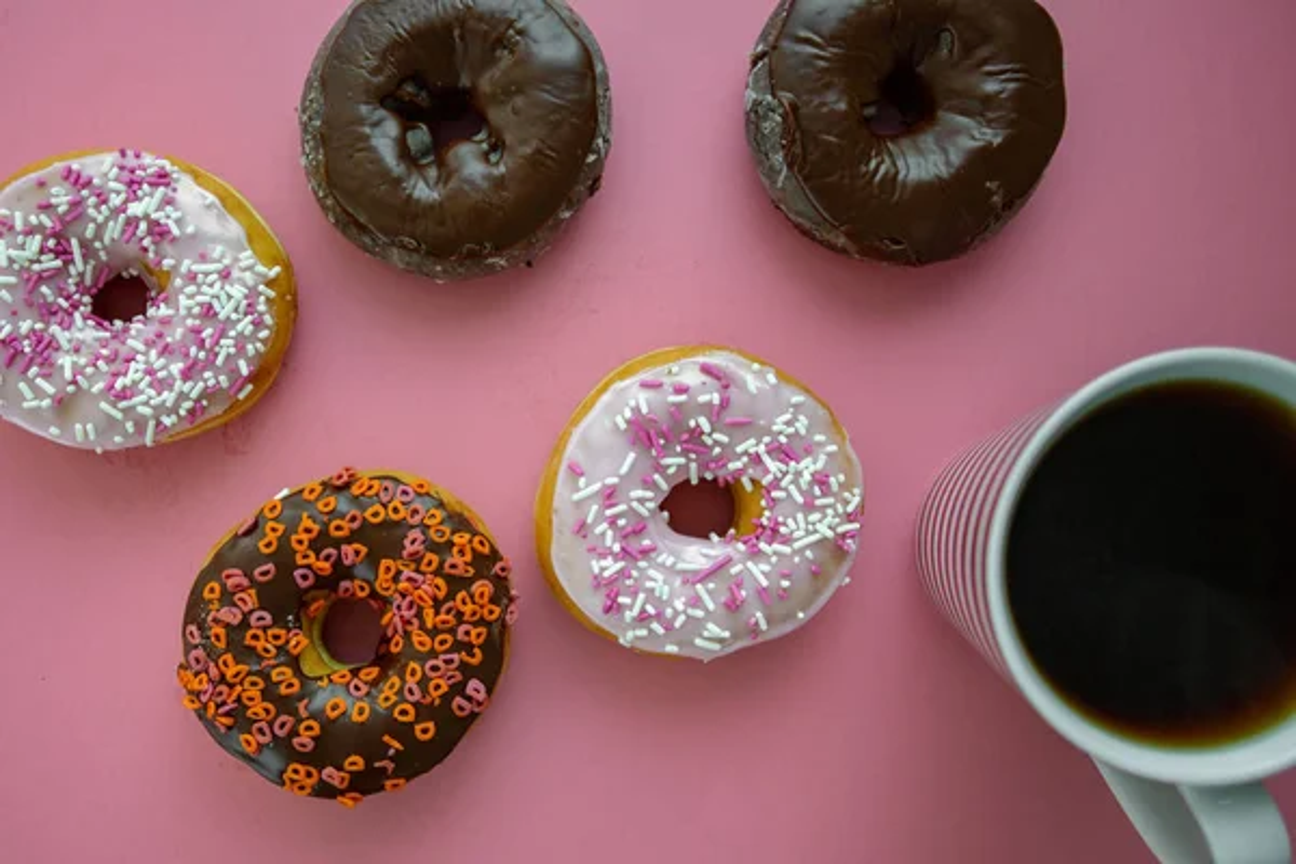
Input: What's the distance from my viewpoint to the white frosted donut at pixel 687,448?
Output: About 0.418m
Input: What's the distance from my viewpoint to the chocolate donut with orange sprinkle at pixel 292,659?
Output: About 0.415m
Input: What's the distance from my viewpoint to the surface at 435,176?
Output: About 0.421m
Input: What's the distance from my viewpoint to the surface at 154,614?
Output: About 0.443m
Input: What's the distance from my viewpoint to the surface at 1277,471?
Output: About 0.357m
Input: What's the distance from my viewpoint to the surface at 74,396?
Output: About 0.420m
